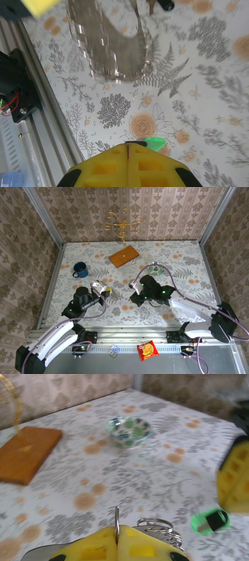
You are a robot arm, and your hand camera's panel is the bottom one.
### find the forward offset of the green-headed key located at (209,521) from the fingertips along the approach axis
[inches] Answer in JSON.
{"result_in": 2.3}

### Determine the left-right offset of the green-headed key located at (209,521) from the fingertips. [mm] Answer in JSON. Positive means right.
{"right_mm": 94}

